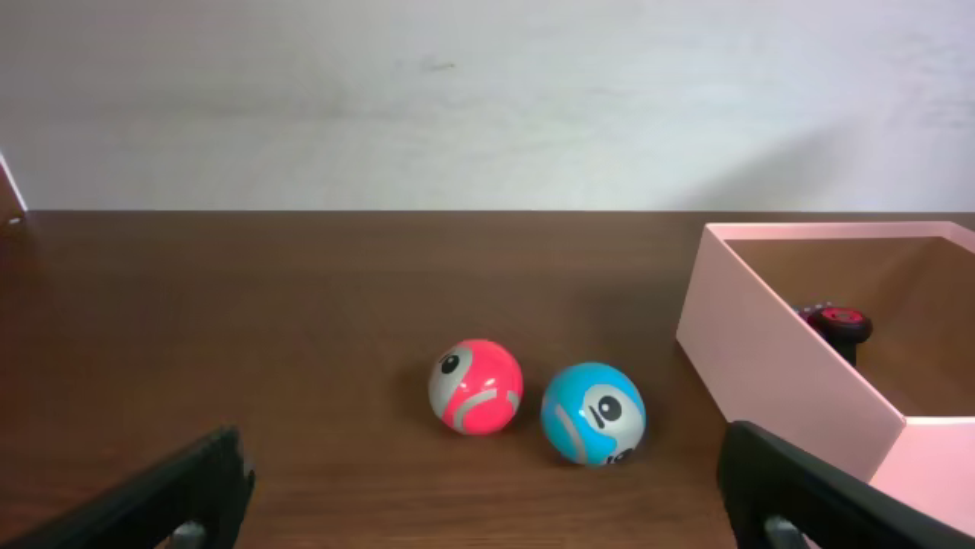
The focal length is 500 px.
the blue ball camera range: 26.7 cm.
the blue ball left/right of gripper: Right.
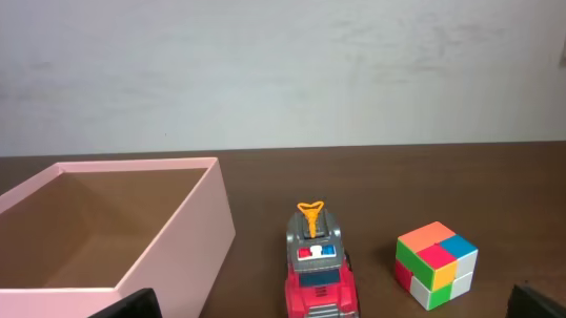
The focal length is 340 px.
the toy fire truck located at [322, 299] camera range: 26.0 cm.
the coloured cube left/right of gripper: Right.
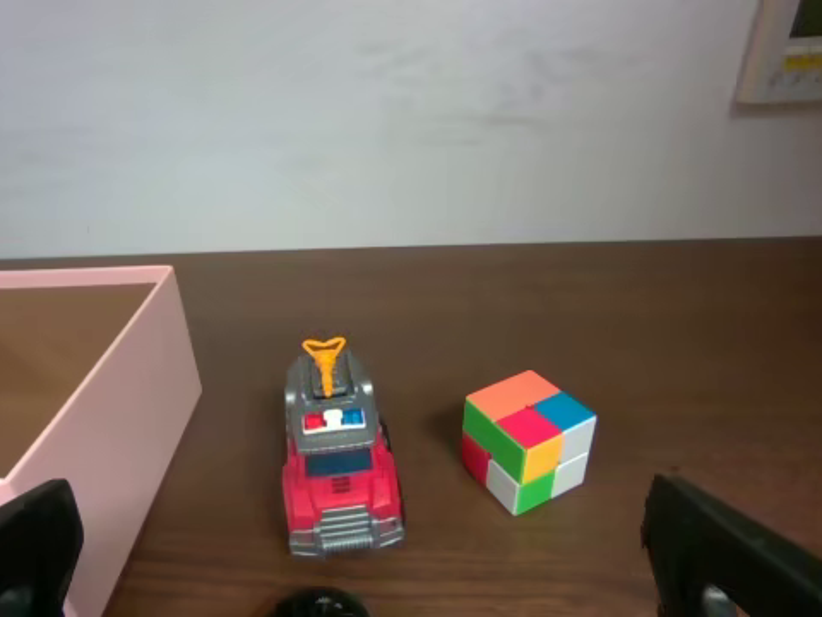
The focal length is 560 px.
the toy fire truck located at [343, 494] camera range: 26.2 cm.
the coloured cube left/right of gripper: Right.
